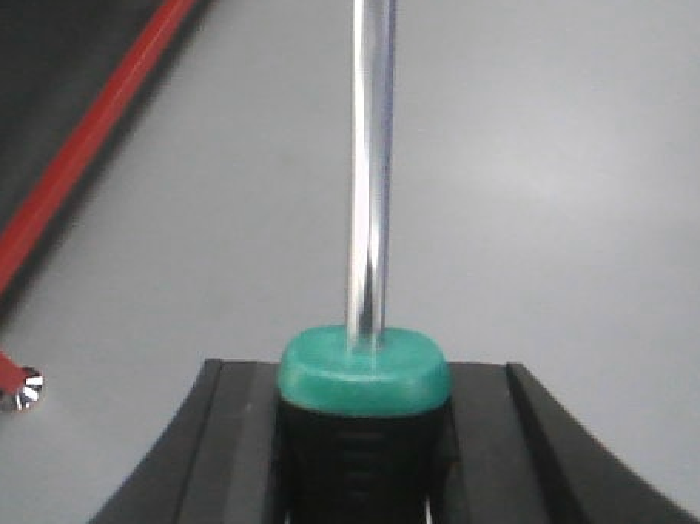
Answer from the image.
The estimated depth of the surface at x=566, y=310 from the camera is 1.3 m.
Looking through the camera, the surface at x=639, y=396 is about 1.2 m away.
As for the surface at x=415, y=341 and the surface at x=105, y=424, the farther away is the surface at x=105, y=424.
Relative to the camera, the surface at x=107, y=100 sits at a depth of 1.6 m.
